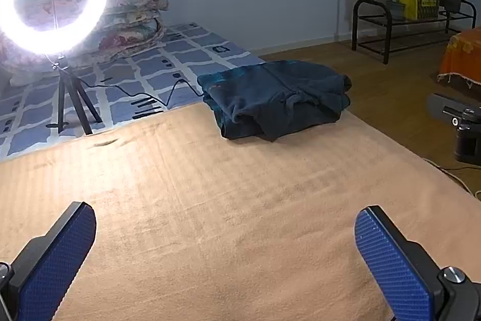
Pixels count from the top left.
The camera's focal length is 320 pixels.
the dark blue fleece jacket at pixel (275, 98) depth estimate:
24.9 inches
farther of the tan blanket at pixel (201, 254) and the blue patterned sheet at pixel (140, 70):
The blue patterned sheet
